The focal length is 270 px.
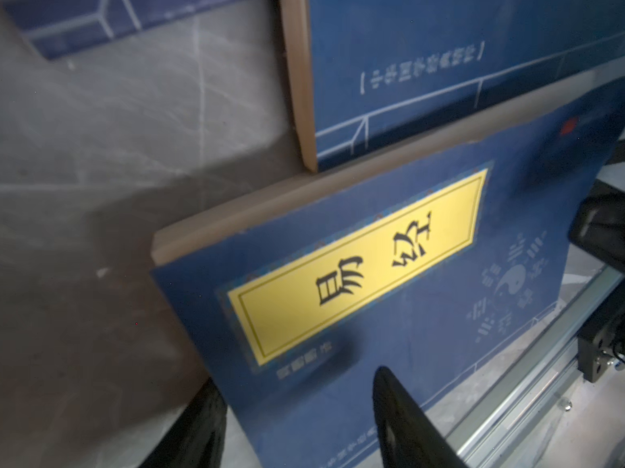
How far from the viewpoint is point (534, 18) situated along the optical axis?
0.089 meters

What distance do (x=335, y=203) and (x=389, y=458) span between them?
75 millimetres

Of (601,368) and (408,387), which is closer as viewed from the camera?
(408,387)

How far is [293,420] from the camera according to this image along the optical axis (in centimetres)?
9.8

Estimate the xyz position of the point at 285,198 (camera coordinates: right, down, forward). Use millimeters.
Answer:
(-7, -8, 67)

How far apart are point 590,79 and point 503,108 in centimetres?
4.6

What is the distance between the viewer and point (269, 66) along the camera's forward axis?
0.240 feet

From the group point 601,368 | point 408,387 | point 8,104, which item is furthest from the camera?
point 601,368

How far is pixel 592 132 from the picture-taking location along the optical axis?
0.115 m

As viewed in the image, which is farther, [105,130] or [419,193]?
[419,193]

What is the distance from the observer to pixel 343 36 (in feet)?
0.197

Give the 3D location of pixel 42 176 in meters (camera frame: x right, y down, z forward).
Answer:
(-0.062, -0.012, 0.060)

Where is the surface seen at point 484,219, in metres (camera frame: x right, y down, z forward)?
(0.065, -0.005, 0.105)

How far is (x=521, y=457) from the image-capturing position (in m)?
0.258

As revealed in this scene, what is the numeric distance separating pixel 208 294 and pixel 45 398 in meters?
0.058

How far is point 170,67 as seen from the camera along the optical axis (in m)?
0.064

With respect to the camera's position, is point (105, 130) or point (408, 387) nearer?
point (105, 130)

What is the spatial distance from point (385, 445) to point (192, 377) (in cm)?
6.6

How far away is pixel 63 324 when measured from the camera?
0.229 feet

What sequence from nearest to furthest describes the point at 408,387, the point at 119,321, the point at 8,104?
the point at 8,104 < the point at 119,321 < the point at 408,387

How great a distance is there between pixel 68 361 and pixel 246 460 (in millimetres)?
77

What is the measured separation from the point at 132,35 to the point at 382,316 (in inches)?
4.10

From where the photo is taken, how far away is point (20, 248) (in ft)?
0.202
